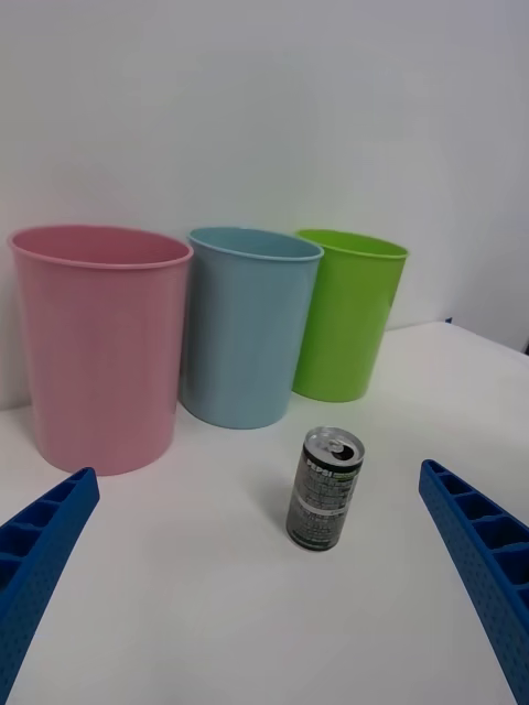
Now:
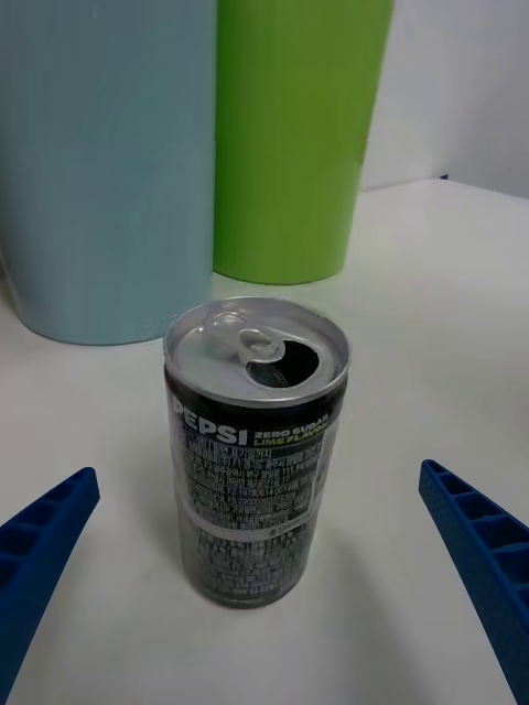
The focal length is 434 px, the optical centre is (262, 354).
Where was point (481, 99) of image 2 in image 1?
[477, 270]
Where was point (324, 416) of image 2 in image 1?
[354, 471]
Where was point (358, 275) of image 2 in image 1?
[376, 399]
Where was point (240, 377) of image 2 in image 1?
[328, 455]
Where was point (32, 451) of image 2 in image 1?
[212, 478]
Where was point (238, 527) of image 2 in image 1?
[321, 508]
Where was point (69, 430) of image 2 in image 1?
[227, 470]
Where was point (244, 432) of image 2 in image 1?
[330, 472]
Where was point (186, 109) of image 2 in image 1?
[297, 323]
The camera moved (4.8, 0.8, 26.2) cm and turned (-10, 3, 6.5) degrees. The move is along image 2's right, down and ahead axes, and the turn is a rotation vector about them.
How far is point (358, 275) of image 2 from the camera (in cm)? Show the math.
In image 1: (376, 399)
Lens distortion: small
Without the rotation = (376, 399) rotated by (10, -3, -6.5) degrees = (352, 311)
Disparity in y = 311 - 275 = 36 px
Pixels from centre = 311 - 354 = -43 px
Depth = (focal length · move down - pixels from centre · move ahead) / disparity = (434 · 0.8 - (-43) · 26.2) / 36 = (347.2 - (-1126.6)) / 36 = 1473.8 / 36 = 40.9 cm
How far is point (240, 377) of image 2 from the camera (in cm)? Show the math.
In image 1: (328, 455)
Lens distortion: small
Without the rotation = (328, 455) rotated by (10, -3, -6.5) degrees = (310, 371)
Disparity in x = 310 - 240 = 70 px
Pixels from centre = 310 - 262 = 48 px
Depth = (focal length · move right - pixels from centre · move ahead) / disparity = (434 · 4.8 - 48 · 26.2) / 70 = (2083.2 - 1257.6) / 70 = 825.6 / 70 = 11.8 cm
